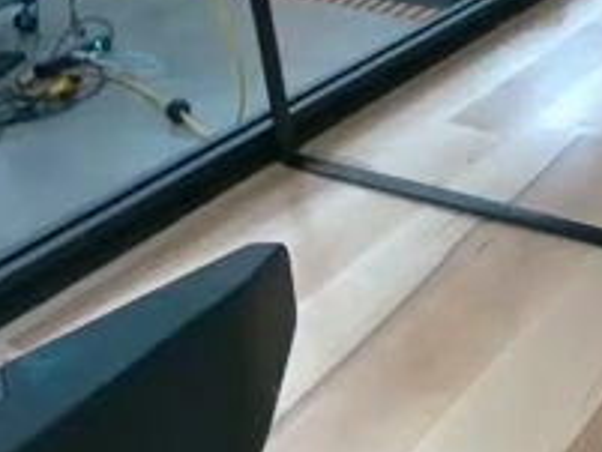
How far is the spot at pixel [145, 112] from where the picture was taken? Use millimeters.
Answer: Roughly 2843 millimeters.
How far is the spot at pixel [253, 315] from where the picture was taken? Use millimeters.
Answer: Roughly 100 millimeters.
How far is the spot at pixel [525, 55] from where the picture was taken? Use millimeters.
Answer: Roughly 579 millimeters.
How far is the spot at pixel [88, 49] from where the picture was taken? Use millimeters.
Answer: Roughly 3332 millimeters.
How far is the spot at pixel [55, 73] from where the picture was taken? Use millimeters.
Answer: Roughly 3192 millimeters.
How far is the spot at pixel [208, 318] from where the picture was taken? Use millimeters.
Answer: Roughly 92 millimeters.
